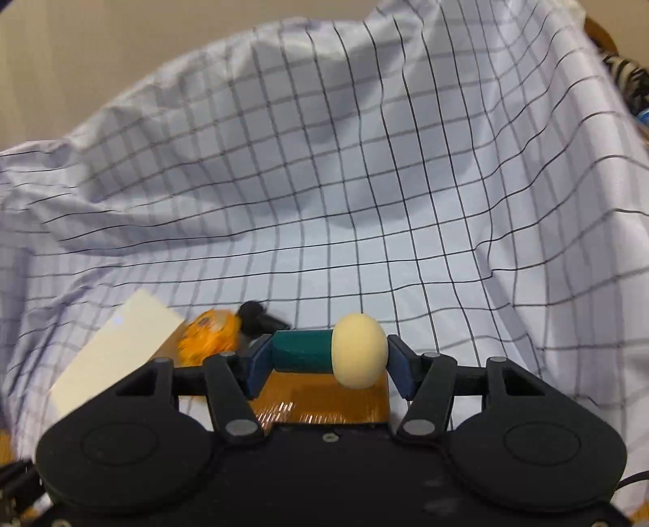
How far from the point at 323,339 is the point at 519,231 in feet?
0.81

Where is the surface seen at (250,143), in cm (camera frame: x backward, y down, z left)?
(-32.2, -14.3, 9.6)

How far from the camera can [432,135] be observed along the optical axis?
30.0 cm

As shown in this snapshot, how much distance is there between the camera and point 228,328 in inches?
10.05

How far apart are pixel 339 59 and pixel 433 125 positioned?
0.12 metres

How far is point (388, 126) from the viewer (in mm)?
299

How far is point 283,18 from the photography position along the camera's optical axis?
271mm

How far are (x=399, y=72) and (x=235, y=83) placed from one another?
7.09 inches

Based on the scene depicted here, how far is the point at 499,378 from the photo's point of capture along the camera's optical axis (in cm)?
7.2

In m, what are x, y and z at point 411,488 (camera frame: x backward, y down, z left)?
(-0.041, 0.039, -0.014)

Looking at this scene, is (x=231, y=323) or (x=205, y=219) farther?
(x=205, y=219)

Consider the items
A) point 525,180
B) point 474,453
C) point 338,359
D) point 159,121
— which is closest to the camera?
point 474,453

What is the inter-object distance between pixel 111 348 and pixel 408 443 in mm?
306

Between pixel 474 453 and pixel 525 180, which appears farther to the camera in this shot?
pixel 525 180

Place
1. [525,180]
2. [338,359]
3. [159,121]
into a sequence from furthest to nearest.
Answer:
[159,121]
[525,180]
[338,359]

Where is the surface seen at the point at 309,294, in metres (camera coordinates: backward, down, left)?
(-0.339, 0.031, 0.027)

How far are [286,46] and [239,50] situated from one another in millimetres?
55

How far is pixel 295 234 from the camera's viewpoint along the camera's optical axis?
1.279 feet

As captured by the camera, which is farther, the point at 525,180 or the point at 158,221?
the point at 158,221

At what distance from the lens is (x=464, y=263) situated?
32.6 cm

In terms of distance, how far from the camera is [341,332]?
12.3 centimetres

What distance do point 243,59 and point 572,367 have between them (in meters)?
0.44

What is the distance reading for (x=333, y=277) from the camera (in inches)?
13.79
